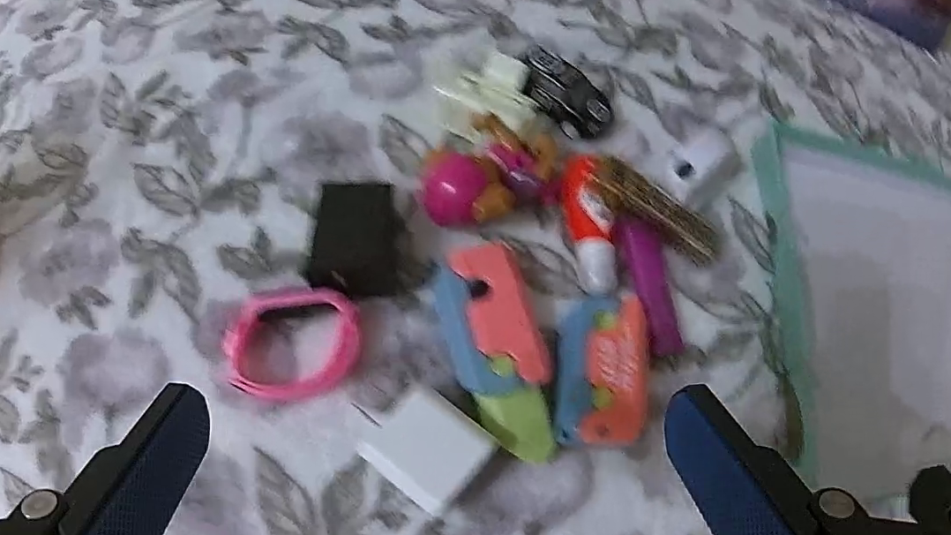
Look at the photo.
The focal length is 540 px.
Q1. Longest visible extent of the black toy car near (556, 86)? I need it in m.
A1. 0.066 metres

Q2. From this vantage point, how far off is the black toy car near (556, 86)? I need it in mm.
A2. 307 millimetres

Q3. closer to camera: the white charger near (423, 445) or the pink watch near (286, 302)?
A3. The white charger

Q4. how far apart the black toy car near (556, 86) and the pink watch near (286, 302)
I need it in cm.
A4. 19.4 centimetres

